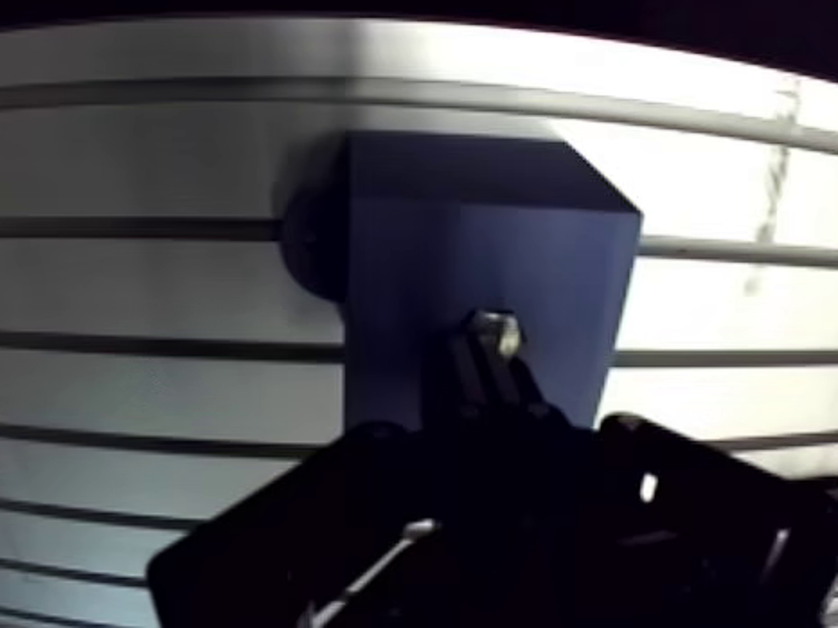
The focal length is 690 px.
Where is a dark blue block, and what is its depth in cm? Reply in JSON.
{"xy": [493, 227], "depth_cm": 16.5}
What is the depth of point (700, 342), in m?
0.261
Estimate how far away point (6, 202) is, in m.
0.234
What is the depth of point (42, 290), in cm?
25.1
